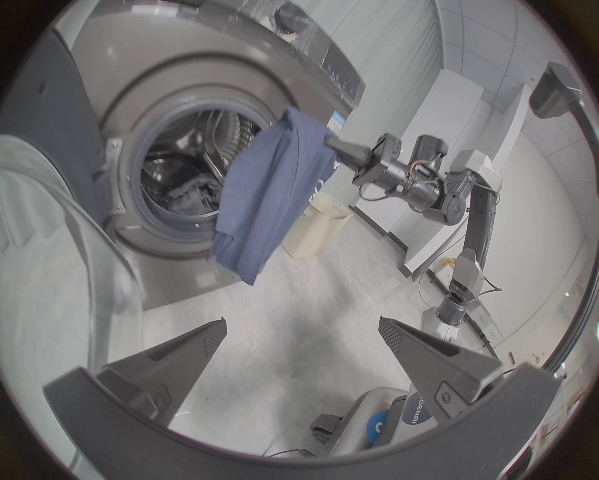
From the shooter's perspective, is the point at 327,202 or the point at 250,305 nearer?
the point at 250,305

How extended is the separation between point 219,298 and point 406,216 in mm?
2706

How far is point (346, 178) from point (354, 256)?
3.205ft

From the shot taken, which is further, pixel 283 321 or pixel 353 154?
pixel 283 321

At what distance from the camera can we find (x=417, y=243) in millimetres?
1813

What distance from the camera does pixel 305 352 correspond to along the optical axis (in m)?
0.572

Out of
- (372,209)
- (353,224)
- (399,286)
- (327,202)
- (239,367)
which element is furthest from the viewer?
(372,209)

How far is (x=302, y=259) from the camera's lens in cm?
102.3

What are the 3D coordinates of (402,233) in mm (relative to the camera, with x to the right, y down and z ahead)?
(1700, -88, 2403)

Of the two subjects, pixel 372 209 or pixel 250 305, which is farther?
pixel 372 209

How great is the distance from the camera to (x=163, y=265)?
0.330 metres

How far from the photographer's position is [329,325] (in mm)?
729

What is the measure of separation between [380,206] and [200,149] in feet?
8.350

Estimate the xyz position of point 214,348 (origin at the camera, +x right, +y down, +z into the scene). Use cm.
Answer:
(-5.4, 7.0, 8.3)

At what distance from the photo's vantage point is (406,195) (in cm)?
23.9

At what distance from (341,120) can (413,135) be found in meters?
2.411

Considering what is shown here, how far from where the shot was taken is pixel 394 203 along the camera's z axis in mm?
2258

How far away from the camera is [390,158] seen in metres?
0.192

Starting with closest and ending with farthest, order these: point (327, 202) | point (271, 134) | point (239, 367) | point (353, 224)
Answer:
1. point (271, 134)
2. point (239, 367)
3. point (327, 202)
4. point (353, 224)

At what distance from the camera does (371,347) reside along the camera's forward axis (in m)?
0.722

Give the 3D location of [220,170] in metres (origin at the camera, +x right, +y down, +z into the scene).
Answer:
(-0.306, -0.265, 0.563)

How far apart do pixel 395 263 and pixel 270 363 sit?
1.894m

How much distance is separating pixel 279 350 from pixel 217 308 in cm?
28.3
